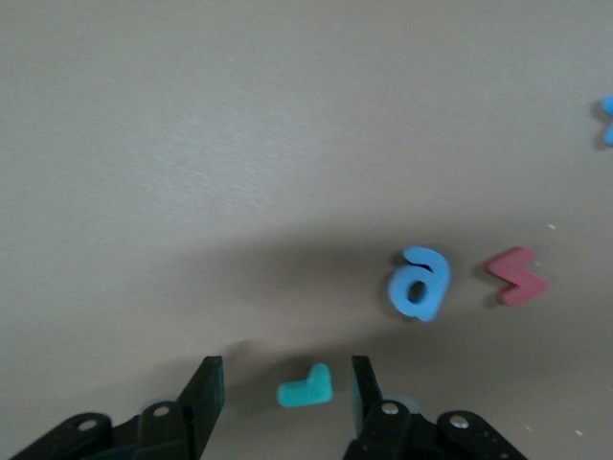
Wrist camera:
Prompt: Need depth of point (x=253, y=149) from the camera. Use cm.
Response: 17 cm

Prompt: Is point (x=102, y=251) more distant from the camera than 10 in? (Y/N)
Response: N

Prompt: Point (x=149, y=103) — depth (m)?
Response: 0.17 m

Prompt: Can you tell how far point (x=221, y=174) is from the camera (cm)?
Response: 17 cm

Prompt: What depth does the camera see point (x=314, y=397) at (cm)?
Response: 18 cm

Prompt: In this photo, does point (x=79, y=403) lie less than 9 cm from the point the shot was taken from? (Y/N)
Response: N

